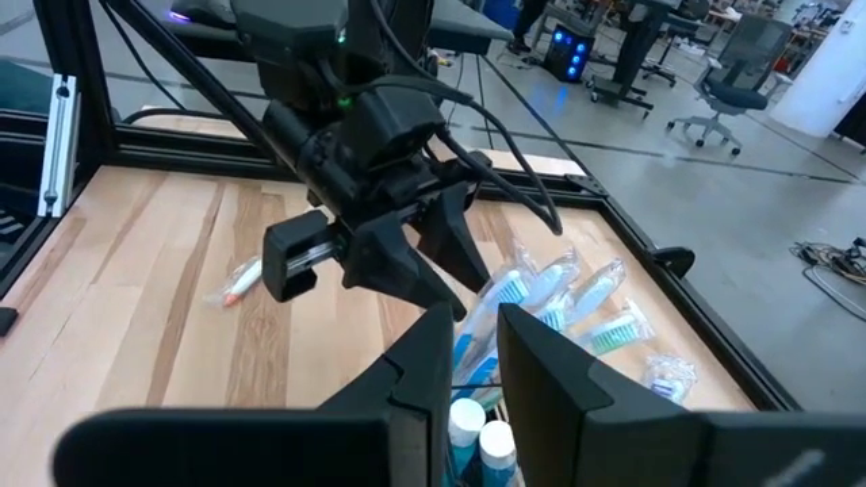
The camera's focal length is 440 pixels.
Teleop check — nudging the hand 3 in forward, would it still be short of the plastic-wrapped toothbrush at (627, 330)?
a) No
b) Yes
Answer: b) Yes
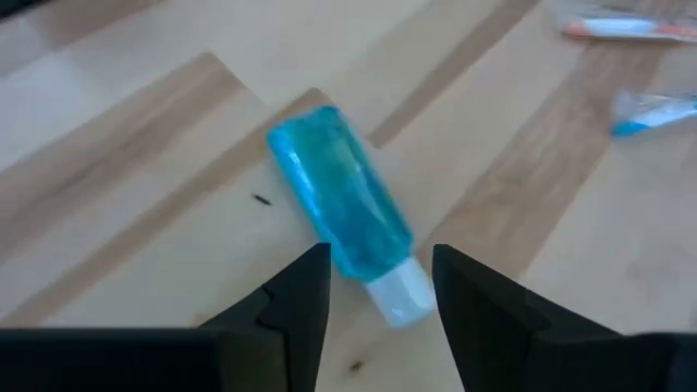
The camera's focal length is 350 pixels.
Teleop check — nudging the hand 0.6 in forward, would it still be short of the bottle at (346, 203)?
a) No
b) Yes
Answer: b) Yes
